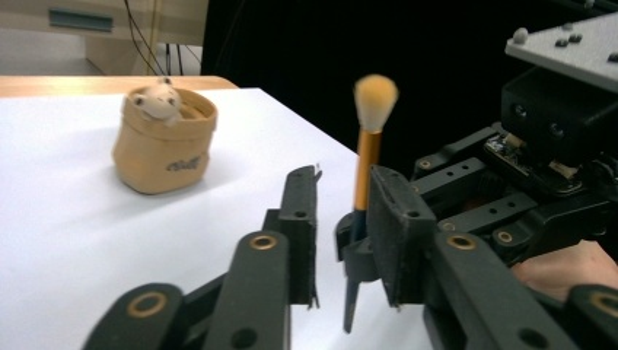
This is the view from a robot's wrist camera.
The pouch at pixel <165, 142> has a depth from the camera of 26.0 centimeters.
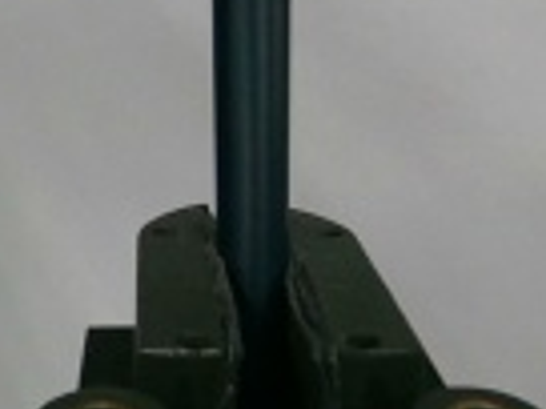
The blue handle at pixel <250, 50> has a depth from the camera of 7.5 centimeters.
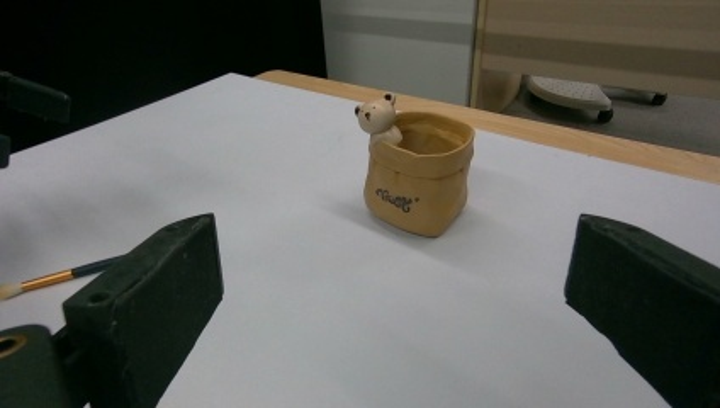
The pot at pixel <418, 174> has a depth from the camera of 25.7 centimeters.
